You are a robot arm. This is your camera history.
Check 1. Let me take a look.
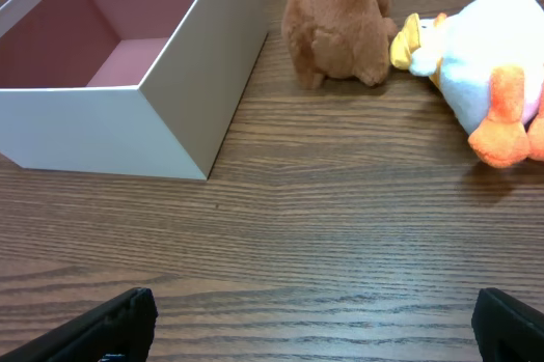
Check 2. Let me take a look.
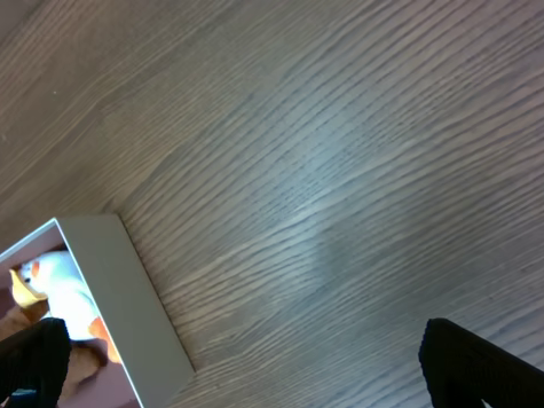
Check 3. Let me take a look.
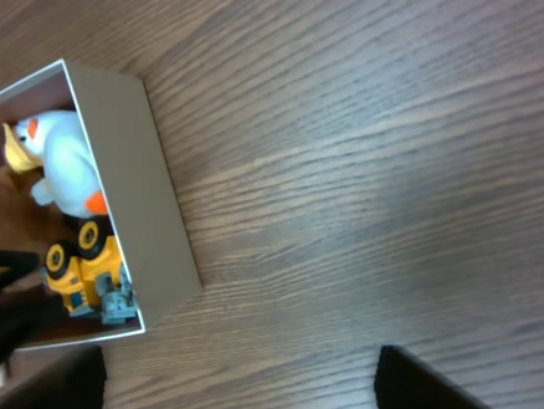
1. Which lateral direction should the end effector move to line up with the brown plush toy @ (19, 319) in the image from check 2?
Left
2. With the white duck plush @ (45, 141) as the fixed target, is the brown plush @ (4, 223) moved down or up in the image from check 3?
Up
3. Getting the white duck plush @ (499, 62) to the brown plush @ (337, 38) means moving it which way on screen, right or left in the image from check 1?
Left
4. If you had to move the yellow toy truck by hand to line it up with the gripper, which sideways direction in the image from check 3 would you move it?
Right
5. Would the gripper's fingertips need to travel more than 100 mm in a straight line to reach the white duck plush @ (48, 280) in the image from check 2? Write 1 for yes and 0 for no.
1
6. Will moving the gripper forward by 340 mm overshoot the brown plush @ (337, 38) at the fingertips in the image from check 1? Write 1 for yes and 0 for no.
1
